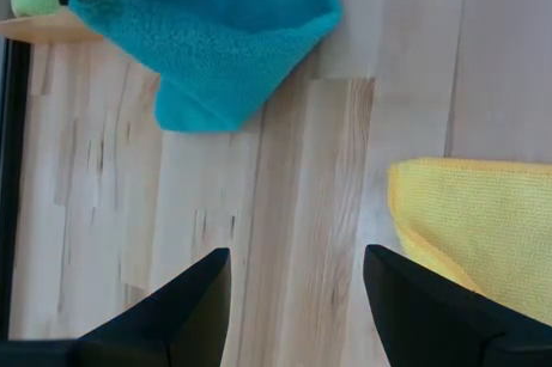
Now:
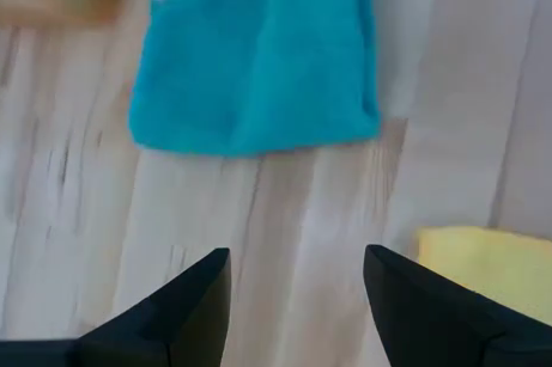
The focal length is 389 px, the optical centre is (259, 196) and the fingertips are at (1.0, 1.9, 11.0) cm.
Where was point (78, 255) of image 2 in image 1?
[119, 229]
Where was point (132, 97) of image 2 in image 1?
[156, 92]
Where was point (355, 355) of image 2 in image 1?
[345, 299]
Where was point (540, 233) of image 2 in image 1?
[485, 156]
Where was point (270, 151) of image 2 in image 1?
[267, 117]
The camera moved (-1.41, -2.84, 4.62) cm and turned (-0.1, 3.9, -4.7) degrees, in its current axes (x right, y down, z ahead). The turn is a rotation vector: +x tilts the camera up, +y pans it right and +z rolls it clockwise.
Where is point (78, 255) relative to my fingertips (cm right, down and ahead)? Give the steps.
Same point in image 1: (119, 229)
Lens distortion: small
With the camera's turn undone = (119, 229) rotated by (0.1, -3.9, 4.7) degrees = (86, 216)
Shift in y = 216 - 255 = -39 px
Pixels from centre = 216 - 196 = 20 px
Depth = (focal length * move down - pixels from centre * move ahead) / shift = (389 * (-2.84) - 20 * 4.62) / (-39) = (-1104.76 - 92.4) / (-39) = -1197.16 / (-39) = 30.7 cm
Right of the camera = (x - centre x) * depth / focal length = (78 - 259) * 30.7 / 389 = -14.3 cm
Down from the camera = (y - centre y) * depth / focal length = (255 - 196) * 30.7 / 389 = 4.7 cm
From the fingertips = (right, down, depth) - fingertips = (-14.3, 4.7, 30.7) - (1.0, 1.9, 11.0) = (-15.3, 2.8, 19.7) cm
Between the fingers? no
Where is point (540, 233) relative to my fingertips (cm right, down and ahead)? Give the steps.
Same point in image 1: (485, 156)
Lens distortion: small
With the camera's turn undone = (485, 156) rotated by (0.1, -3.9, 4.7) degrees = (453, 174)
Shift in x = 453 - 540 = -87 px
Pixels from centre = 453 - 259 = 194 px
Depth = (focal length * move right - pixels from centre * move ahead) / shift = (389 * (-1.41) - 194 * 4.62) / (-87) = (-548.49 - 896.28) / (-87) = -1444.77 / (-87) = 16.6 cm
Right of the camera ≈ 12.2 cm
Down from the camera ≈ 1.6 cm
From the fingertips = (right, down, depth) - fingertips = (12.2, 1.6, 16.6) - (1.0, 1.9, 11.0) = (11.2, -0.3, 5.6) cm
Between the fingers? no
